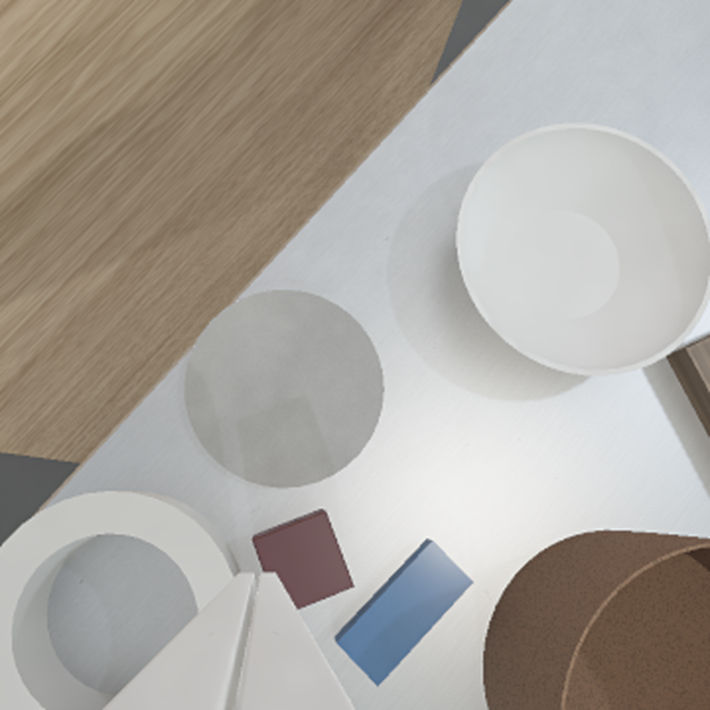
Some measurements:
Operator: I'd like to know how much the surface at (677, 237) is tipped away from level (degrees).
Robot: 44°
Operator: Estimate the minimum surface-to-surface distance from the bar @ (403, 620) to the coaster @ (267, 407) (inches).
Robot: 2 inches
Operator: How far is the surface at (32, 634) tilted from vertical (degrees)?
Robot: 0°
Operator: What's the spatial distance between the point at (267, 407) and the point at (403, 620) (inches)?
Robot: 5 inches
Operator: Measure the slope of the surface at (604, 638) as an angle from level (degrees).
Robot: 0°
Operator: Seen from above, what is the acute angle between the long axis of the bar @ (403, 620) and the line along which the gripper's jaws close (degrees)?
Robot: 44°
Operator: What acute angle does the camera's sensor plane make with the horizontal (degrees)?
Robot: 12°
